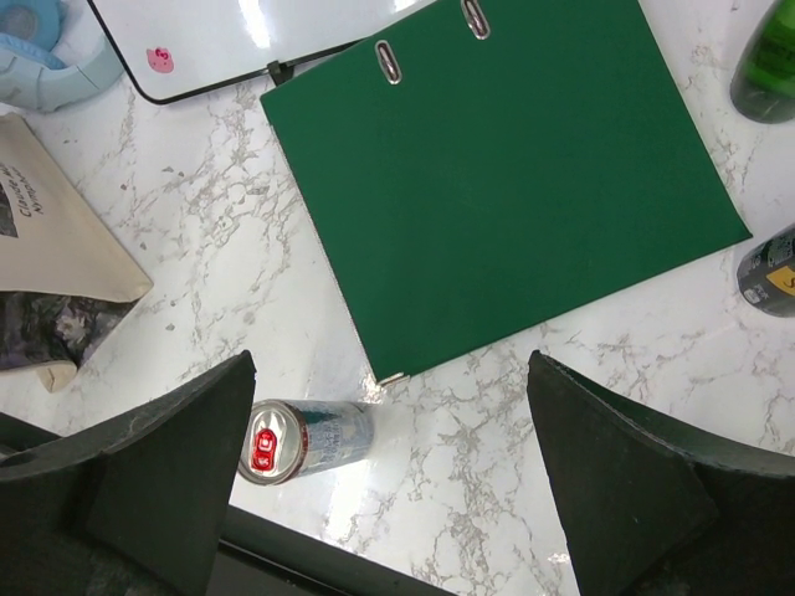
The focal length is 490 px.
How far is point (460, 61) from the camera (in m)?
0.401
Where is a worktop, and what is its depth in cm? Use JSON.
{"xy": [198, 248], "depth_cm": 51.0}
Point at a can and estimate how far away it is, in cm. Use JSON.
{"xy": [312, 437], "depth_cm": 30.3}
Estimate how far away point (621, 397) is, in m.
0.107
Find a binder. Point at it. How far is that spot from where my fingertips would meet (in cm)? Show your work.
Where the fingertips would meet: at (389, 367), depth ≈ 14.9 cm
Binder: at (508, 174), depth ≈ 39.6 cm
Ahead = object depth - fingertip depth = 39.6 - 14.9 = 24.7 cm
Right of the fingertips ≈ 9.4 cm
Down from the fingertips ≈ -12.3 cm
Distance = √(ahead² + right² + down²) = √(24.7² + 9.4² + (-12.3)²) = 29.2 cm
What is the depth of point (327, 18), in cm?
47.1
